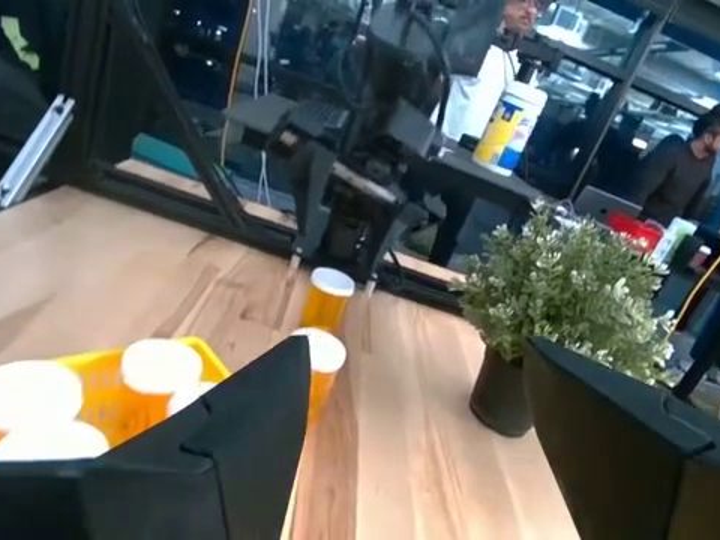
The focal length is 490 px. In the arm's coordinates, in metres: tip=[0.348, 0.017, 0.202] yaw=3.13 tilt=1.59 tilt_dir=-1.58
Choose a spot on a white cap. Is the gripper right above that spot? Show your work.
White cap: at (27, 392)
Spot straight below the gripper: below the image
Error right in the image ≈ -0.145 m
Error up in the image ≈ 0.108 m
Image right, in the arm's axes = (cos(yaw), sin(yaw)) = (cos(3.13), sin(3.13)) = (-1.000, 0.012)
Image up, in the arm's axes = (-sin(yaw), cos(yaw)) = (-0.012, -1.000)
Move = error right × image right + error up × image up = -0.145 × (-1.000, 0.012) + 0.108 × (-0.012, -1.000) = (0.144, -0.110) m
Goal = tip + move = (0.348, 0.017) + (0.144, -0.110) = (0.492, -0.093) m
Distance to move = √(0.144² + (-0.110)²) = 0.181 m
Lined up (within 0.02 m)? 0.181 ≥ 0.02, so no
